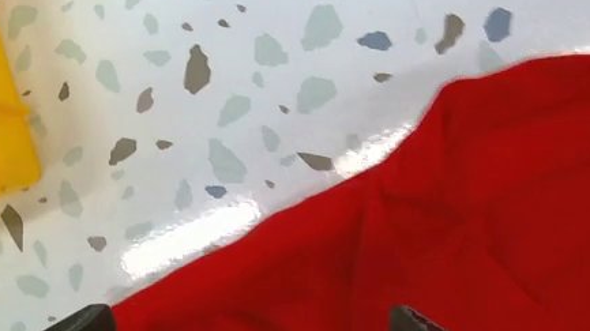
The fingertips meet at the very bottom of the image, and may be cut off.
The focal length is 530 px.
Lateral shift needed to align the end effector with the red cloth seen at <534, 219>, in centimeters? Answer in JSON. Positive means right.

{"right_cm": 12.8}

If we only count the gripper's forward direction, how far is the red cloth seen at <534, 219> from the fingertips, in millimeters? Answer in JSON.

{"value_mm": 85}

